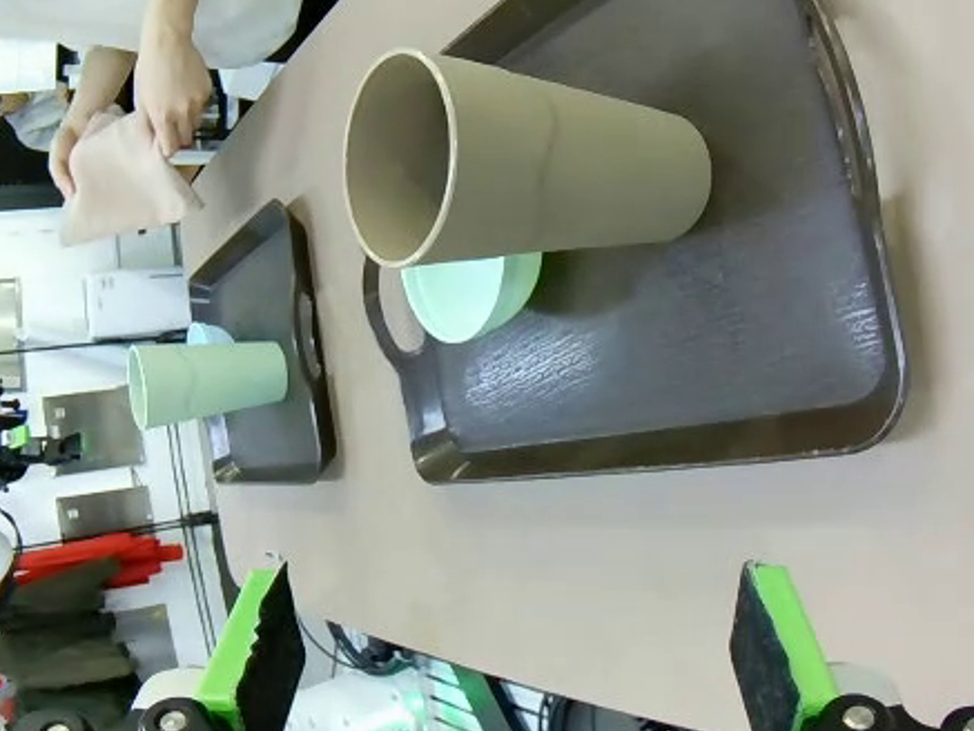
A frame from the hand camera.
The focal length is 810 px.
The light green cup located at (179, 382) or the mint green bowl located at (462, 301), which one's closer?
the mint green bowl
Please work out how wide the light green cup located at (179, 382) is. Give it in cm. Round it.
7 cm
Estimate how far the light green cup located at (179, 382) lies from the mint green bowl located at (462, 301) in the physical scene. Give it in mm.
401 mm
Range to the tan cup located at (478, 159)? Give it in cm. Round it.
28 cm
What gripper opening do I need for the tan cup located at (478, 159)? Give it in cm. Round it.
7 cm
